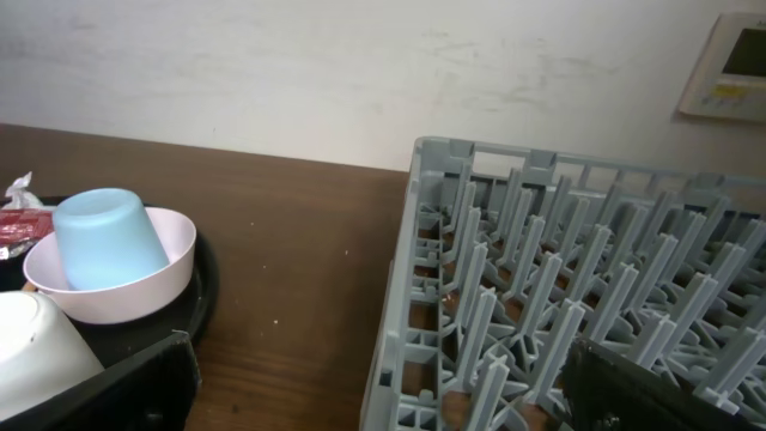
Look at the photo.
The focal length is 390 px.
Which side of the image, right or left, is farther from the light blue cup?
right
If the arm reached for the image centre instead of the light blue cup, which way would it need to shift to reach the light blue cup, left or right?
left
